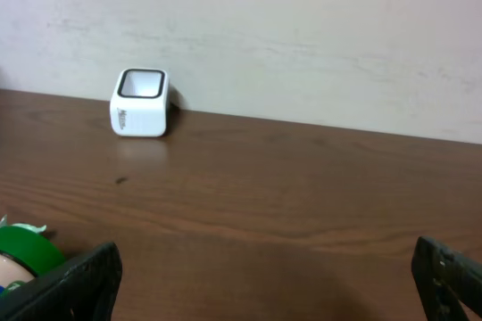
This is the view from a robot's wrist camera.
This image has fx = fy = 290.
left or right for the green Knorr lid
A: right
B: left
B
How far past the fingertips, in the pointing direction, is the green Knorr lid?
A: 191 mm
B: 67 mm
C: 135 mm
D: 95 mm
D
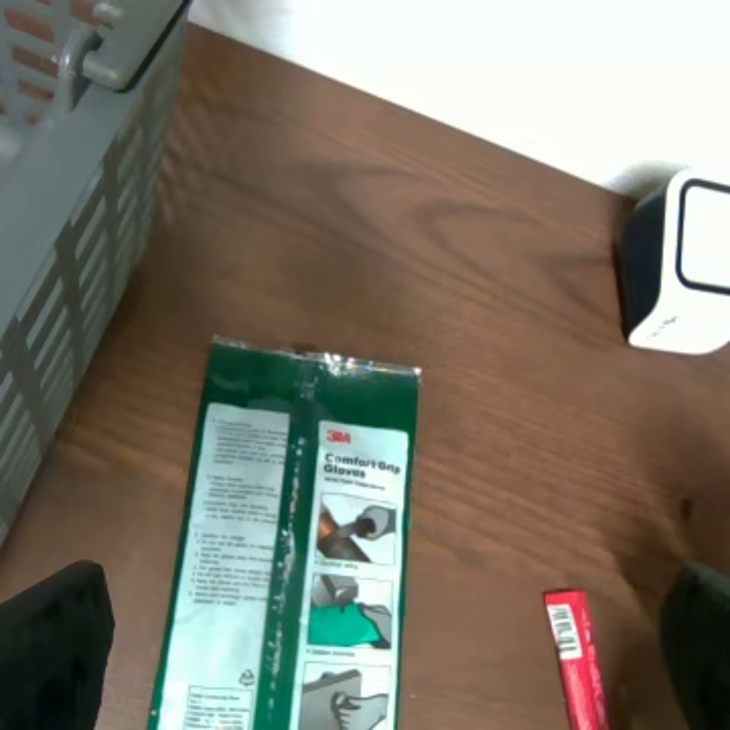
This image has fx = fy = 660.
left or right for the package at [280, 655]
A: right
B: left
B
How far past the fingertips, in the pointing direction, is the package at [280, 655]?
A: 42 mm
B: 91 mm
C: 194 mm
C
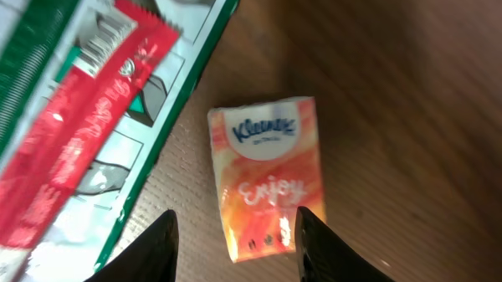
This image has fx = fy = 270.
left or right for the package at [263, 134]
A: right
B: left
A
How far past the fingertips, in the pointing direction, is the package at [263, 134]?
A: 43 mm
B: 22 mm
A
